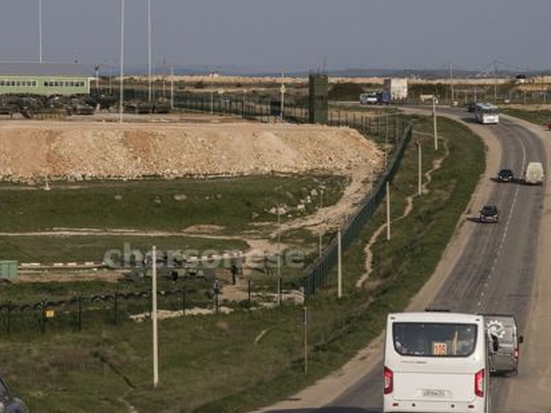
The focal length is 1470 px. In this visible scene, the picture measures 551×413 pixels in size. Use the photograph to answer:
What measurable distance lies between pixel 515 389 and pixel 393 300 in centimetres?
2433

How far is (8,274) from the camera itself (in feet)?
169

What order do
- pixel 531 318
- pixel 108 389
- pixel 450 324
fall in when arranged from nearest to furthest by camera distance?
1. pixel 450 324
2. pixel 108 389
3. pixel 531 318

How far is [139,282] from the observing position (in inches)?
2967

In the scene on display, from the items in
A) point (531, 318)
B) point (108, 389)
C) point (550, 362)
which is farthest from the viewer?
point (531, 318)

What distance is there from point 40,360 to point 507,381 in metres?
15.8

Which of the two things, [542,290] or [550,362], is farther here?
[542,290]

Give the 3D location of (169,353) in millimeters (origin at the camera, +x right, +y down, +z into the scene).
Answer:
(-3885, 5380, 53666)

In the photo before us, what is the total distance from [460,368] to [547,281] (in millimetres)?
47903

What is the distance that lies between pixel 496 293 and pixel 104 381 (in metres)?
33.0

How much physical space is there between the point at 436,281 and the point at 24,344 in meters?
31.2

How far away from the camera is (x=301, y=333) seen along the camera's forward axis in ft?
205

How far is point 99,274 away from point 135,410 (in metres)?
36.4

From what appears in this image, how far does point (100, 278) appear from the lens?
7640 cm

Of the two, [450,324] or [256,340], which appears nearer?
[450,324]

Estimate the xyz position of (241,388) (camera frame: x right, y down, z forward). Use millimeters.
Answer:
(-1139, 6087, 49163)

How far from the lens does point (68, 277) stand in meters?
76.4

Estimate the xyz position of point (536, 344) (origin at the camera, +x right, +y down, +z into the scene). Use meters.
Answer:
(10.70, 5.65, 60.78)

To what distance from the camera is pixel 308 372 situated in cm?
5190

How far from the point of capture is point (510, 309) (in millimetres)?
70187

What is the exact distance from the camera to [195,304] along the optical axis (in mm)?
68974

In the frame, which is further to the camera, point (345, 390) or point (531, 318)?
point (531, 318)

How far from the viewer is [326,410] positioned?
133 ft
